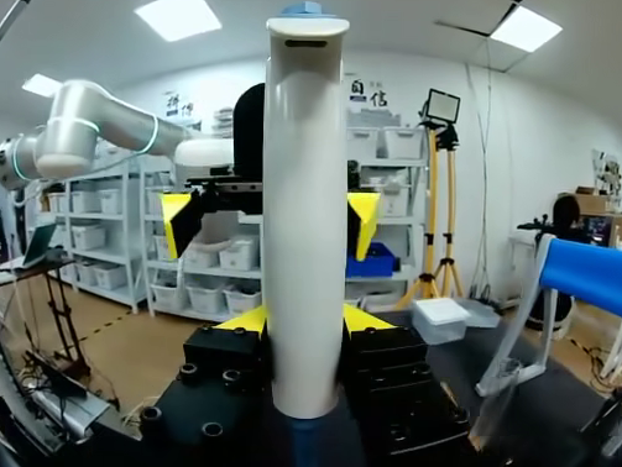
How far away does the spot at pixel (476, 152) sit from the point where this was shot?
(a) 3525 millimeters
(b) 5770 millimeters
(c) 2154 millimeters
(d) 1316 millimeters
(c) 2154 millimeters
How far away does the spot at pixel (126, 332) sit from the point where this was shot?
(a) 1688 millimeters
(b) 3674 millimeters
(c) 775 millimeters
(a) 1688 millimeters
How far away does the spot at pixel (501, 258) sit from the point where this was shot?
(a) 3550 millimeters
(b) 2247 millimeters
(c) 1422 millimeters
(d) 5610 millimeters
(b) 2247 millimeters
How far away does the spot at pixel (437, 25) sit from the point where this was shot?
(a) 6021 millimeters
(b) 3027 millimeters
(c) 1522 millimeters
(c) 1522 millimeters
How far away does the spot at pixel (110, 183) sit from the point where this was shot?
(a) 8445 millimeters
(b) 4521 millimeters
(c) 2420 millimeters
(c) 2420 millimeters
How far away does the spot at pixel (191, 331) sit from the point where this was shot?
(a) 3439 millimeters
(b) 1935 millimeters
(b) 1935 millimeters
